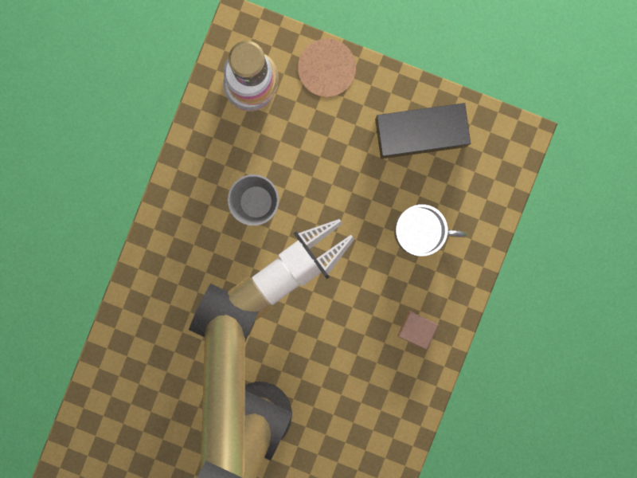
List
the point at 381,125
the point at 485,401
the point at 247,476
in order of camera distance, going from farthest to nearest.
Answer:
the point at 485,401, the point at 381,125, the point at 247,476

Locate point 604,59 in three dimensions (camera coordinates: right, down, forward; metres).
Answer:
(0.596, -0.374, 3.225)

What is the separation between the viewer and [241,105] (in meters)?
2.51

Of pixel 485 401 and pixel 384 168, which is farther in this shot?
pixel 485 401

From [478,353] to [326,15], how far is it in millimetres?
770

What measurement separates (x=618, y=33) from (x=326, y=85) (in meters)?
0.93

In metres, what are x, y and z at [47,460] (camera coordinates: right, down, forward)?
(-0.446, 0.364, 2.546)

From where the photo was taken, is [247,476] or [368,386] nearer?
[247,476]

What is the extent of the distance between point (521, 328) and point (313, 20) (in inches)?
30.46

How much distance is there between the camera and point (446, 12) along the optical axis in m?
3.23

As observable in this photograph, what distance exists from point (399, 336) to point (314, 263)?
0.20 metres

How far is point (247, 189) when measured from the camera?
2.54 m

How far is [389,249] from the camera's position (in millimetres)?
2547

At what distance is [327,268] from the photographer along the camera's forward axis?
2.42 meters

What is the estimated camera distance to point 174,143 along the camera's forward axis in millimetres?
2549

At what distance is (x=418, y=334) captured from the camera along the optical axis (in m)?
2.50

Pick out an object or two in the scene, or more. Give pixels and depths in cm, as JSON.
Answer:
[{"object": "box", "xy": [423, 131], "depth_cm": 246.5}, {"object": "cup", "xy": [253, 200], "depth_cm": 254.4}]

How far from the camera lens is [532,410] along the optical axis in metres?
3.22
